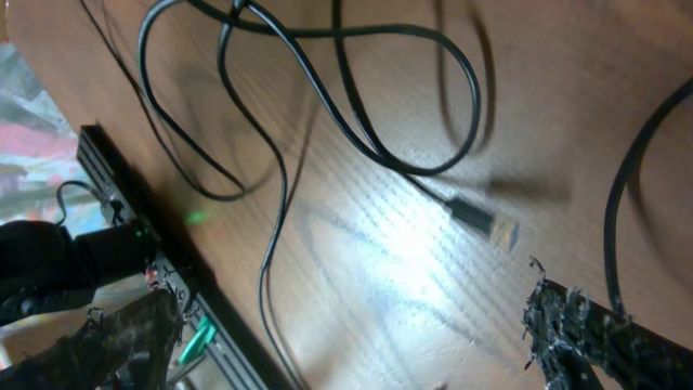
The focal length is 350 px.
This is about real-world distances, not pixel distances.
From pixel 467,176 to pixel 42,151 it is 41.6 inches.
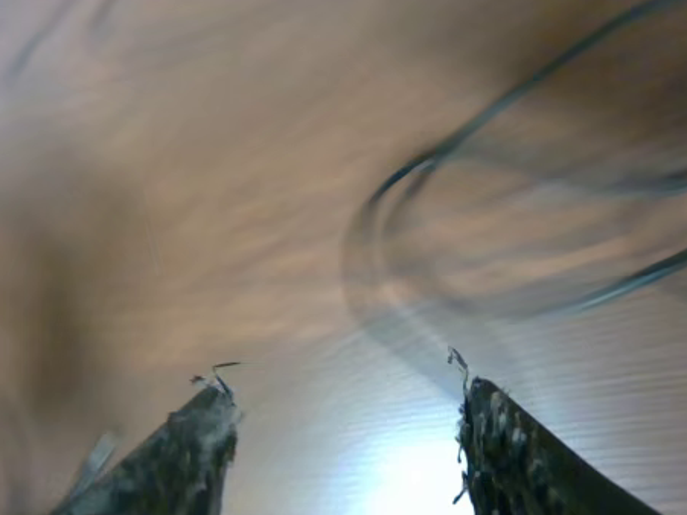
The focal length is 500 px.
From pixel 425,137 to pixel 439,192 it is 1.2 inches.
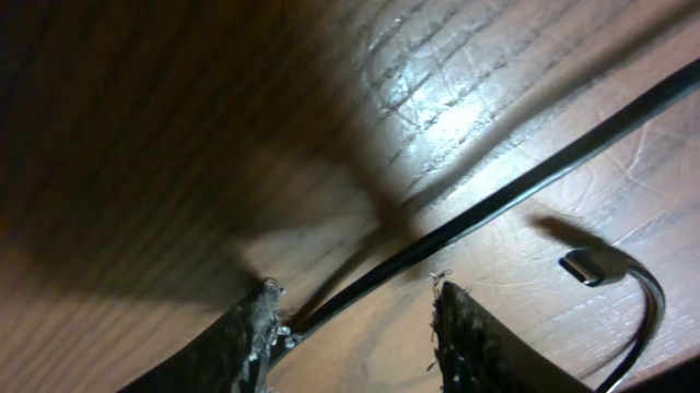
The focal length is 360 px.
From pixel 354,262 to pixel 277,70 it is 2.1 inches.
